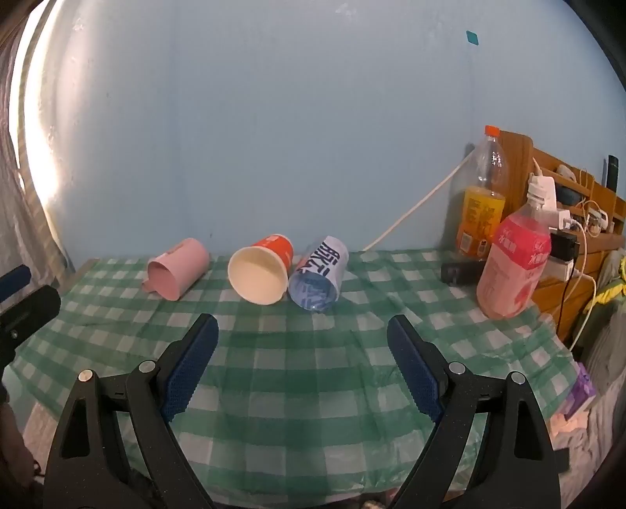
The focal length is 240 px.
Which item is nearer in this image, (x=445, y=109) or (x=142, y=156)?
(x=445, y=109)

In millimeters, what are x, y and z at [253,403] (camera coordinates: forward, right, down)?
(206, -51, 148)

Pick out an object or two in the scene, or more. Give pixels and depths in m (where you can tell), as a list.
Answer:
- green checked tablecloth (313, 372): 0.240 m
- wooden shelf (579, 204)

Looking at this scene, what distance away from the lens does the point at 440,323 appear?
0.934 ft

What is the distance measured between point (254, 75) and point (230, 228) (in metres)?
0.28

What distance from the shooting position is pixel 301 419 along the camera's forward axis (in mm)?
191

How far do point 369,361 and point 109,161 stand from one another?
602 mm

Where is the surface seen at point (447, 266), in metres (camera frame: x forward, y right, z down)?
(0.352, 0.237, 0.020)

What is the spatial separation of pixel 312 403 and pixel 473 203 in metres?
0.40

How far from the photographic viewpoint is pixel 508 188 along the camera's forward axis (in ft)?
0.99

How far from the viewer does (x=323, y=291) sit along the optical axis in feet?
1.04

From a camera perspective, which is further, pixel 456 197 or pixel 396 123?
pixel 456 197

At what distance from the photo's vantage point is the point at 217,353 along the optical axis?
0.26m

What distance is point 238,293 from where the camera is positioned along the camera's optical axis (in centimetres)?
34.3

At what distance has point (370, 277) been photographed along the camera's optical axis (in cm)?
38.9

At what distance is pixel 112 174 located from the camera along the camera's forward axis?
0.38m

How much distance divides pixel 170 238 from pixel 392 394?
48.2 cm

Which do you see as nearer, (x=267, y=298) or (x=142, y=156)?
(x=267, y=298)
